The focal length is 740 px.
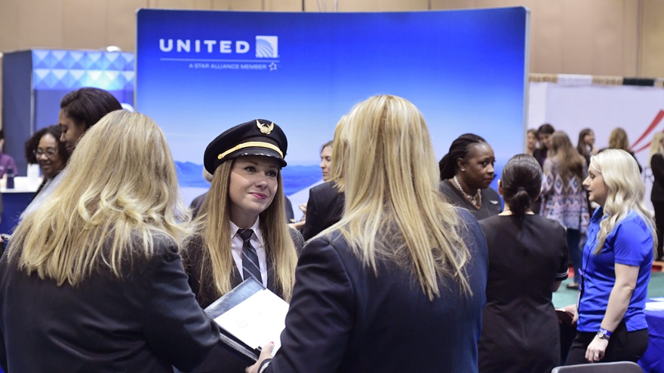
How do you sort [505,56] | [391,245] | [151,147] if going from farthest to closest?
1. [505,56]
2. [151,147]
3. [391,245]

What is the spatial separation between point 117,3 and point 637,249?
952cm

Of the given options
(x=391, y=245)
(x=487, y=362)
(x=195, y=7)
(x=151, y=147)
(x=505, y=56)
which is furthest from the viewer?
(x=195, y=7)

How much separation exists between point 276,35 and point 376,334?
4.42 metres

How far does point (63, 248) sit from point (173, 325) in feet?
0.98

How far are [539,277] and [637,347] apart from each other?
24.6 inches

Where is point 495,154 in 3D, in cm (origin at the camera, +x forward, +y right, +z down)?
(546, 121, -24)

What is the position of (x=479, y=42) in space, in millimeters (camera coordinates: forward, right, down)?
(5465, 1095, -1069)

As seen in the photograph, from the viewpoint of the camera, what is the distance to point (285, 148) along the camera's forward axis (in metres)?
2.34

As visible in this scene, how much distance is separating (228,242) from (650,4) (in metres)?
12.2

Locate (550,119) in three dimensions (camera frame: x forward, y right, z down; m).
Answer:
(9.91, 2.94, -0.90)

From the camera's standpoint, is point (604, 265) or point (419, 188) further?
point (604, 265)

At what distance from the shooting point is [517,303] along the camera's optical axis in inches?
120

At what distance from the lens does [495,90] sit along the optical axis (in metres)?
5.46

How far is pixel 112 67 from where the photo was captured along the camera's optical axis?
8.77 m

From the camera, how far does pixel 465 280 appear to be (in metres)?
1.53

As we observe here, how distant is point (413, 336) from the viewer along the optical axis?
1.45 metres

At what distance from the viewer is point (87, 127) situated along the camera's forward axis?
2.89 metres

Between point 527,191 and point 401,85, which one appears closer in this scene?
point 527,191

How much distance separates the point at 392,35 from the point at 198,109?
5.17 ft

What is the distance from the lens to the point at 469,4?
38.5ft

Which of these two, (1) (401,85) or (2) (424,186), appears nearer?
(2) (424,186)

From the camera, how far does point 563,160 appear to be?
7117mm
